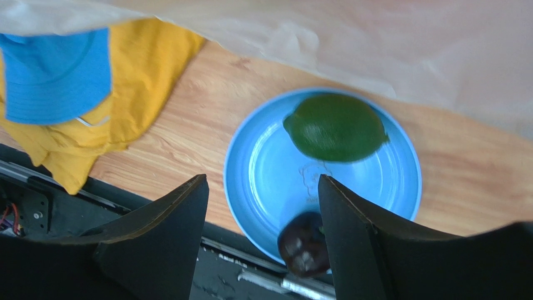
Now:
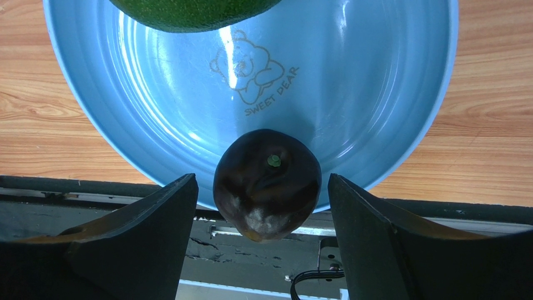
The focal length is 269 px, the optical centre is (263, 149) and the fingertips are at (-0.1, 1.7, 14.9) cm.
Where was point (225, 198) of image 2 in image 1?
[291, 240]
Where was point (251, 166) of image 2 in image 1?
[310, 228]
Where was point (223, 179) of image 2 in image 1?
[292, 231]
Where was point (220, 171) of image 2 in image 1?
[290, 226]
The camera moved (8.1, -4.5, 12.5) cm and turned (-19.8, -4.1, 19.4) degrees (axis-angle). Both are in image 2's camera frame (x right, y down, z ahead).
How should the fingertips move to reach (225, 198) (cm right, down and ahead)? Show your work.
Match in image 1: (291, 240)
Lens distortion: small
Without the rotation = (291, 240) rotated by (19.8, 4.1, -19.4) degrees = (321, 129)
Disparity in x = 321 - 225 = 96 px
Pixels from centre = 321 - 263 = 58 px
Depth = (focal length · move right - pixels from centre · move ahead) / disparity = (269 · 8.1 - 58 · 12.5) / 96 = (2178.9 - 725) / 96 = 1453.9 / 96 = 15.1 cm
Right of the camera = (x - centre x) · depth / focal length = (225 - 263) · 15.1 / 269 = -2.1 cm
Down from the camera = (y - centre y) · depth / focal length = (198 - 149) · 15.1 / 269 = 2.8 cm
From the fingertips = (right, down, depth) - fingertips = (-2.1, 2.8, 15.1) - (-0.1, 1.7, 14.9) = (-2.0, 1.1, 0.2) cm
Would closing now pinch that exact spot? maybe
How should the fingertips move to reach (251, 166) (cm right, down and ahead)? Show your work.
Match in image 1: (310, 228)
Lens distortion: small
Without the rotation = (310, 228) rotated by (19.8, 4.1, -19.4) degrees = (336, 112)
Disparity in x = 336 - 251 = 85 px
Pixels from centre = 336 - 263 = 73 px
Depth = (focal length · move right - pixels from centre · move ahead) / disparity = (269 · 8.1 - 73 · 12.5) / 85 = (2178.9 - 912.5) / 85 = 1266.4 / 85 = 14.9 cm
Right of the camera = (x - centre x) · depth / focal length = (251 - 263) · 14.9 / 269 = -0.7 cm
Down from the camera = (y - centre y) · depth / focal length = (166 - 149) · 14.9 / 269 = 0.9 cm
From the fingertips = (right, down, depth) - fingertips = (-0.7, 0.9, 14.9) - (-0.1, 1.7, 14.9) = (-0.6, -0.8, 0.0) cm
Would closing now pinch that exact spot? maybe
